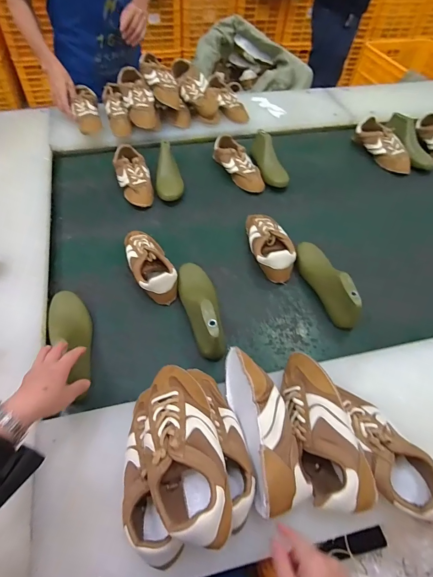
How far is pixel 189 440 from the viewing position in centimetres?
38.5

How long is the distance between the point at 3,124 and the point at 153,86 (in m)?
0.494

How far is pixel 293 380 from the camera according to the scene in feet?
1.697

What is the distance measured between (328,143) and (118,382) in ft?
3.362

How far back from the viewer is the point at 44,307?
64.8 centimetres

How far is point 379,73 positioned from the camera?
1699 millimetres

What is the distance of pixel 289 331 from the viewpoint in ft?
2.244

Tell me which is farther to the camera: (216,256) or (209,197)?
(209,197)

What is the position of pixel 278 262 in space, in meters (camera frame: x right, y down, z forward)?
(0.133, -0.054, 0.727)

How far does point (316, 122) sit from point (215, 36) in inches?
26.90

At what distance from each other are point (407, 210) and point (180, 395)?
763 mm

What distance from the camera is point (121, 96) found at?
1070 millimetres

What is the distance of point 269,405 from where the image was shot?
458 mm

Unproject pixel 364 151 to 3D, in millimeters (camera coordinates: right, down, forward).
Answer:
(479, -442, 1132)

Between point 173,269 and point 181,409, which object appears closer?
point 181,409

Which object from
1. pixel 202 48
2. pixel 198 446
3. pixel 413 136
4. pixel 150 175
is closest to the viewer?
pixel 198 446

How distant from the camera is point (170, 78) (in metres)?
1.073

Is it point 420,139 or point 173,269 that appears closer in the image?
point 173,269

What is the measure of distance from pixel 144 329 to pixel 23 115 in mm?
902

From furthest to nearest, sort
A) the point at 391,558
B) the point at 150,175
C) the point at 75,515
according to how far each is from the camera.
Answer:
the point at 150,175
the point at 391,558
the point at 75,515

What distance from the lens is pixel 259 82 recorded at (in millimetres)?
1361

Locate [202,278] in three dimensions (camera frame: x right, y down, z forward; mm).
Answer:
(-30, -19, 712)

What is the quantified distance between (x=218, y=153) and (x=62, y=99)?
51.4 centimetres
